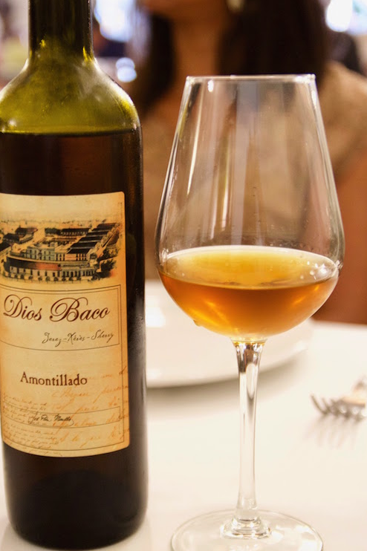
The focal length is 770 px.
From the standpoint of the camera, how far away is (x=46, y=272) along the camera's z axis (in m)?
0.52

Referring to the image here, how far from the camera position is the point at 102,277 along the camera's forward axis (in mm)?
535

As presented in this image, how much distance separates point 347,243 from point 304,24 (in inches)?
22.6

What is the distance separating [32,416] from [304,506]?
242 mm

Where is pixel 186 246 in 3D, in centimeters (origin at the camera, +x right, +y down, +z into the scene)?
(0, -2, 59)

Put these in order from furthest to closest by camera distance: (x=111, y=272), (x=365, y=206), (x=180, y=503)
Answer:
(x=365, y=206) > (x=180, y=503) > (x=111, y=272)

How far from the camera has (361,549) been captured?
0.56 metres

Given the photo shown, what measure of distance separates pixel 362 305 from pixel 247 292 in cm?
140

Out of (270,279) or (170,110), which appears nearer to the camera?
(270,279)

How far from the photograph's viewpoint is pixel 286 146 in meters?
0.56

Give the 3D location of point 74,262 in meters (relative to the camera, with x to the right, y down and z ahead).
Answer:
(-0.07, -0.01, 0.52)

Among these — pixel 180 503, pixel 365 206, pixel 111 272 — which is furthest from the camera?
pixel 365 206

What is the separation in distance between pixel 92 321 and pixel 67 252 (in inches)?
2.1

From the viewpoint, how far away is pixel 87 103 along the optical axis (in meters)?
0.55

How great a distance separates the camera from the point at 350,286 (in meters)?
1.90

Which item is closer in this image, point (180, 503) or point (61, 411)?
point (61, 411)

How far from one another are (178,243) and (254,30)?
156 cm

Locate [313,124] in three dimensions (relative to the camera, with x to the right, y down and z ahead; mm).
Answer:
(94, -109, 563)

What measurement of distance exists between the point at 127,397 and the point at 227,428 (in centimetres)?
23

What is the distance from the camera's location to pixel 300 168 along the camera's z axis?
1.85 feet

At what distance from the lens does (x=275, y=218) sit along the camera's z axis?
1.85 feet

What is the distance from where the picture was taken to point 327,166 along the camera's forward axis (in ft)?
1.89
